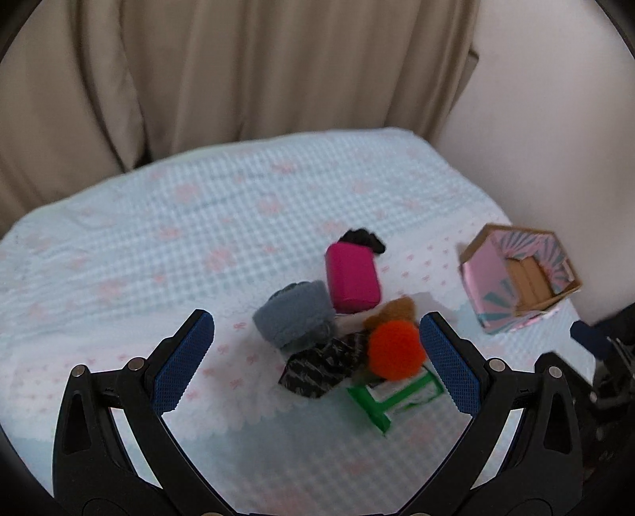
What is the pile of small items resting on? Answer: The small items are resting on a bed covered with a pale patterned bedcover.
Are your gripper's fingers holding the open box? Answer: No, the gripper's fingers aren't holding the box.
How far is the black patterned cloth near column 321, row 365 from the magenta pouch near column 352, row 278? Answer in m. Digits only. Answer: 0.13
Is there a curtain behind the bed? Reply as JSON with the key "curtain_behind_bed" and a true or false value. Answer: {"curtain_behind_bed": true}
How much extra distance from the camera does the magenta pouch near column 352, row 278 have compared with the black patterned cloth near column 321, row 365? Answer in m. Digits only. Answer: 0.08
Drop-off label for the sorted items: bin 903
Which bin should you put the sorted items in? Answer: Bin 903
